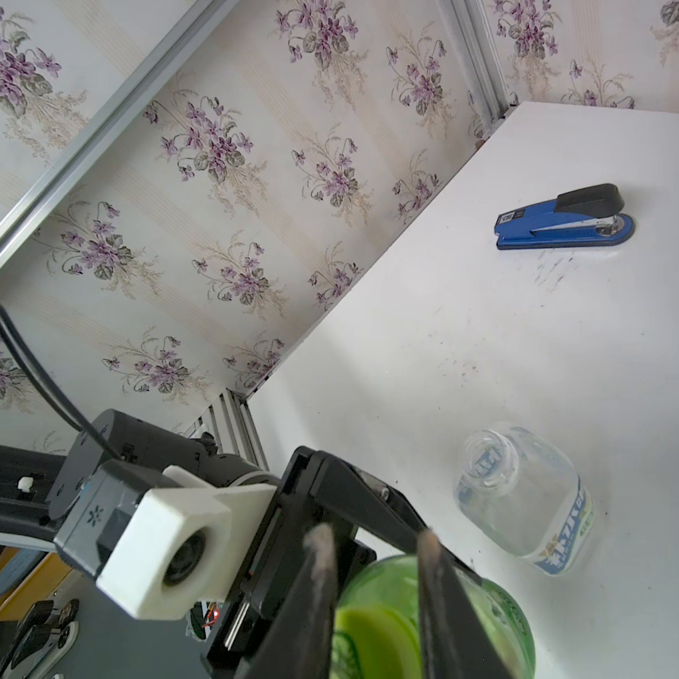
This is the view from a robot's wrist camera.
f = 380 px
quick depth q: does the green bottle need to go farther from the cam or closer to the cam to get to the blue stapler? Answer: Farther.
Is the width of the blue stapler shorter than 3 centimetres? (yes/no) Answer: No.
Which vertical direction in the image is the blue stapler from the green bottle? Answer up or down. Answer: Up.
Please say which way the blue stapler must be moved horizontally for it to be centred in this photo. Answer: Left.
